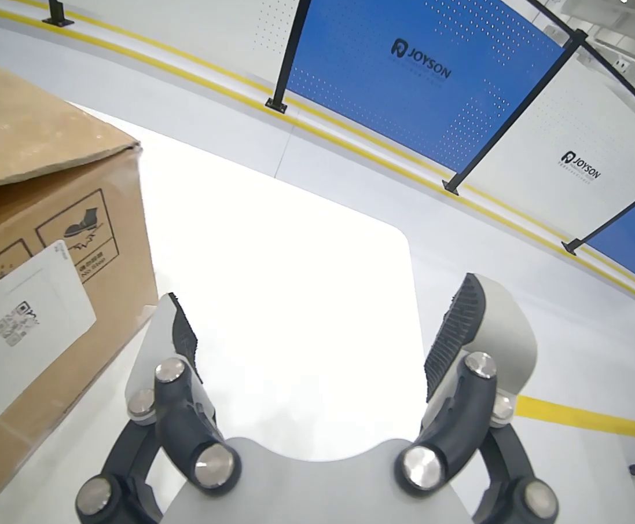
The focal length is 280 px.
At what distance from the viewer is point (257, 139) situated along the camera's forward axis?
64.25 inches

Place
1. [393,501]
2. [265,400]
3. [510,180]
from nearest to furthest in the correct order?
[393,501], [265,400], [510,180]

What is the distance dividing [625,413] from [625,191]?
1.717m

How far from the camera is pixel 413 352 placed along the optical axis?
1.096ft

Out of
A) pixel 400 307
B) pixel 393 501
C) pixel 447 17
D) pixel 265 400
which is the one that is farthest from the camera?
pixel 447 17

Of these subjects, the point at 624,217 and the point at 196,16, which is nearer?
the point at 196,16

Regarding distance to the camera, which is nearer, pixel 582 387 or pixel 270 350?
pixel 270 350

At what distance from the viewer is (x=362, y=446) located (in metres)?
0.254

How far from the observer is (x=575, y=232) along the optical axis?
236.5cm

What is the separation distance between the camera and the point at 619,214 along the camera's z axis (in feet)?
6.982

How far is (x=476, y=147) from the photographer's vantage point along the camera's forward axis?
198.3 centimetres

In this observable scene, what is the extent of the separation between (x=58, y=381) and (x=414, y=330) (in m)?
0.336

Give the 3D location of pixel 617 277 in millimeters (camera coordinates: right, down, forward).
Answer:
(2936, 160, 2478)

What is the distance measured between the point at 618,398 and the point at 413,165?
195.3 centimetres

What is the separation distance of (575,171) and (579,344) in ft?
4.273

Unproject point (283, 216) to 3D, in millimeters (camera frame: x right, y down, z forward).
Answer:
(-47, -59, 386)

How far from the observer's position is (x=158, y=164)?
364 mm

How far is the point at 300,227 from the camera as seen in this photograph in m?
0.385

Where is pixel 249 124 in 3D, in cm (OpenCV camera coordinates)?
(-40.9, -81.0, 169.4)

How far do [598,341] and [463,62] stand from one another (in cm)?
201.2

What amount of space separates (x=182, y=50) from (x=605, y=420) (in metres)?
3.310

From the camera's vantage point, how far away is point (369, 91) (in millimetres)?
1841
